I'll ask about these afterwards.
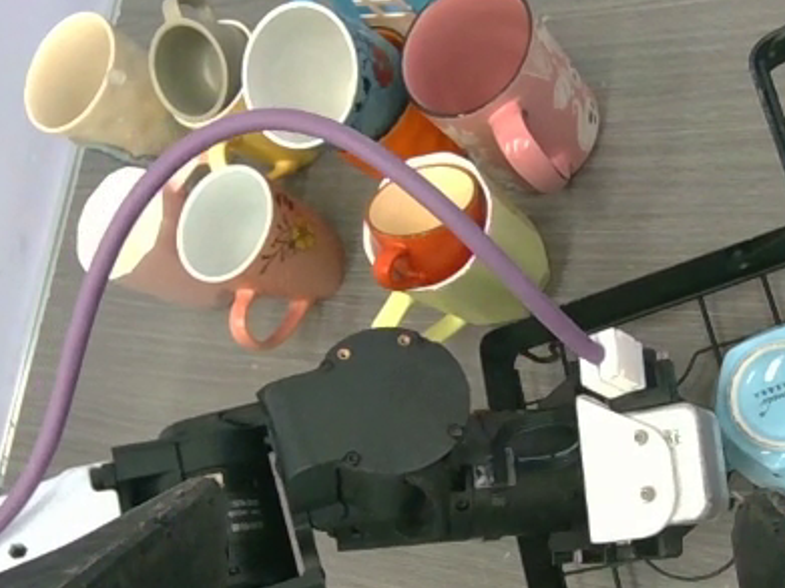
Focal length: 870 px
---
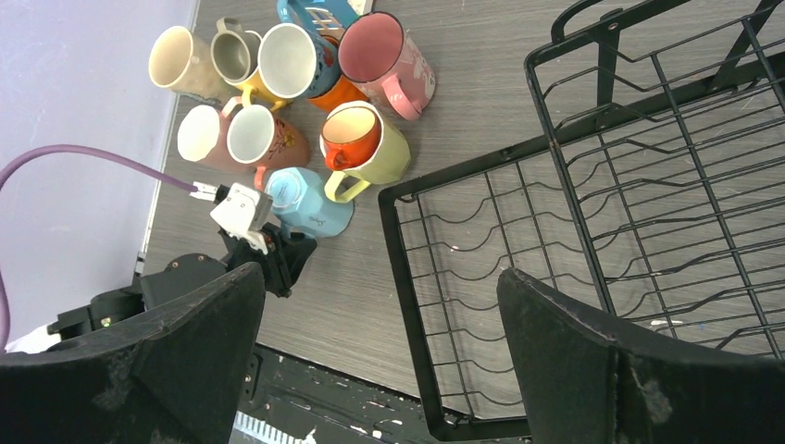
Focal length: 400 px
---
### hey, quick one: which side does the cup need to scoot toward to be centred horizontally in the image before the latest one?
right

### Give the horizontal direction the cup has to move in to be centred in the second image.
right

